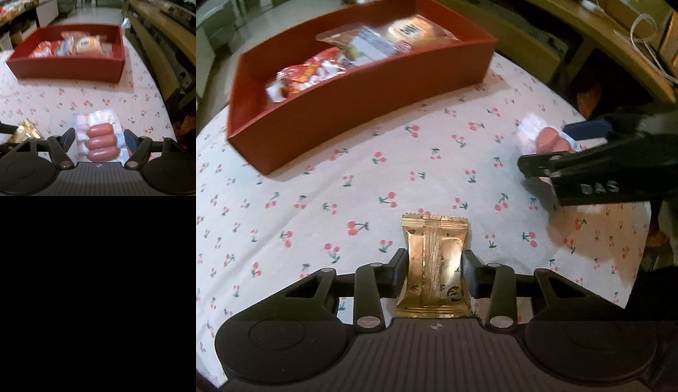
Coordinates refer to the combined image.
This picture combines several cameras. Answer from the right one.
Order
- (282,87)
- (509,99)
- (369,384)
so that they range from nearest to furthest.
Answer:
(369,384) < (282,87) < (509,99)

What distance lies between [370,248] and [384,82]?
0.484ft

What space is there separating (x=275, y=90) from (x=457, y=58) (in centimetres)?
22.4

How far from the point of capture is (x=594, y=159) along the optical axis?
0.329 feet

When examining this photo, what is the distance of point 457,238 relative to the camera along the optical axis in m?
0.162

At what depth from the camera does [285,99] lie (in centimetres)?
13.6

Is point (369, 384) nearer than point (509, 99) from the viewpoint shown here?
Yes

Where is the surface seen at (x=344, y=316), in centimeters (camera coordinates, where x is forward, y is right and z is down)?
(14.9, -7.2, 8.8)

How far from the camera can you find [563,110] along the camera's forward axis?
0.873 ft

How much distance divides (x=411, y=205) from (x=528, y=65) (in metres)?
0.305

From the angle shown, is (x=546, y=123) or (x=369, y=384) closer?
(x=369, y=384)

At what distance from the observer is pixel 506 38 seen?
29.4cm

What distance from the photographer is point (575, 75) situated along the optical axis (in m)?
0.281

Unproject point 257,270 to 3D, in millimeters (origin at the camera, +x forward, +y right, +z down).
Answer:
(148, -161, 60)

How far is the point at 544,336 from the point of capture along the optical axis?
0.050 meters

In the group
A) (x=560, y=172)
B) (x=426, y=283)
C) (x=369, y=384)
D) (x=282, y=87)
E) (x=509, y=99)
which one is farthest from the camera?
(x=509, y=99)

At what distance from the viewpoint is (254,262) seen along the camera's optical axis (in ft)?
0.493

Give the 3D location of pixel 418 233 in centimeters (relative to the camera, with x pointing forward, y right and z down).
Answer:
(16.1, -1.3, 2.2)

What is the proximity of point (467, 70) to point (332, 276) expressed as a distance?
243 mm

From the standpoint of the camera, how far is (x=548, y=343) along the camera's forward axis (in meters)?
0.047

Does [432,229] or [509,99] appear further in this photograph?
[509,99]

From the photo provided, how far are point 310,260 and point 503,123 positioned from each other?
9.37 inches

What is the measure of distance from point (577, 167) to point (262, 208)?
0.252 metres
